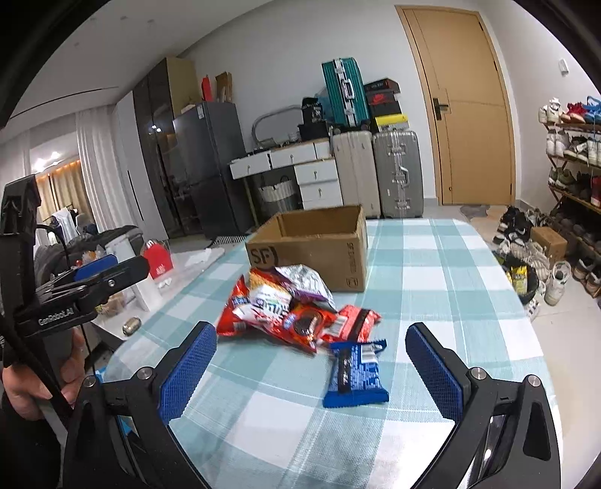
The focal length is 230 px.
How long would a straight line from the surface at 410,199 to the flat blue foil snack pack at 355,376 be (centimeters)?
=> 189.3 cm.
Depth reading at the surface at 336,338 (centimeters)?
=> 30.2 cm.
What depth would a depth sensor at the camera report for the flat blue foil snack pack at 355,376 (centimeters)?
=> 23.3 cm.
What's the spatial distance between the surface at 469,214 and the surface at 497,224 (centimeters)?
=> 34.5 cm.
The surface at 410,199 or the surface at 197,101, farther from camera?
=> The surface at 197,101.
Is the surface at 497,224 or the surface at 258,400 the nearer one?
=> The surface at 258,400.
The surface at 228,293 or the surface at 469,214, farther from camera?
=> The surface at 469,214.
